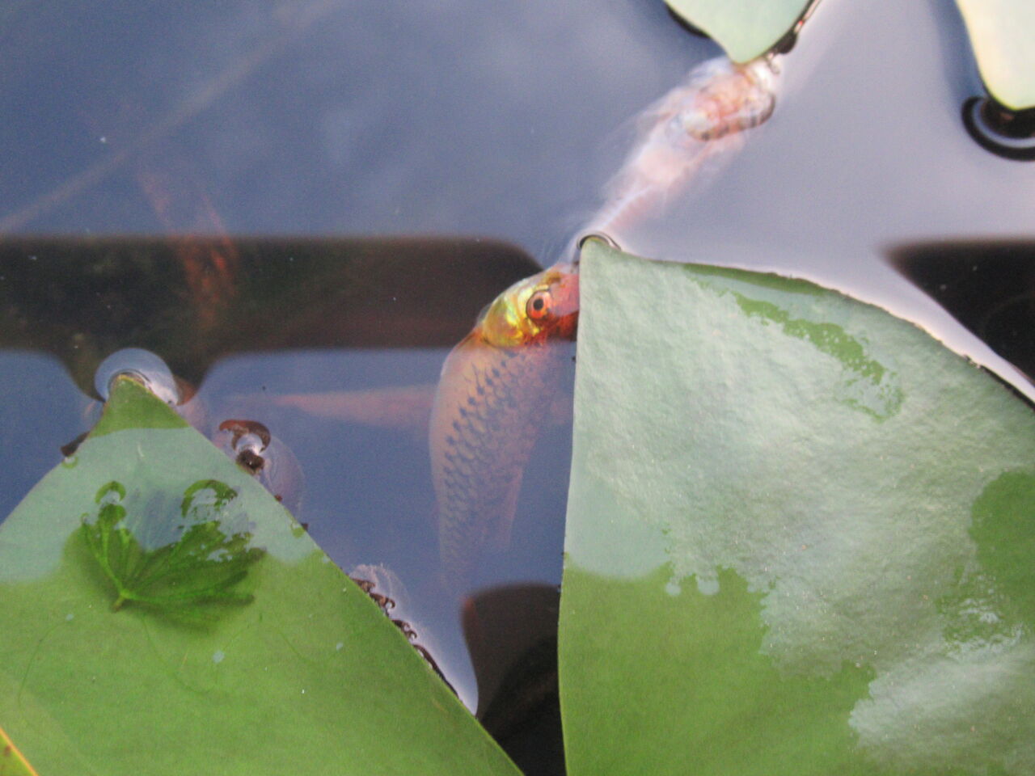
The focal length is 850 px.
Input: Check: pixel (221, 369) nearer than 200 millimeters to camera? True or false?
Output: False
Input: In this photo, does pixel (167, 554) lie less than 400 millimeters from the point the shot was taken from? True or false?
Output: True
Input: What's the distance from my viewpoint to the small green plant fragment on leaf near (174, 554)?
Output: About 210 millimeters
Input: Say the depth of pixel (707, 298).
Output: About 204 millimeters
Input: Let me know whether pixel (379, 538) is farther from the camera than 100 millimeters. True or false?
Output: True
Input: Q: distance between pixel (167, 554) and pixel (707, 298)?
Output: About 146 millimeters
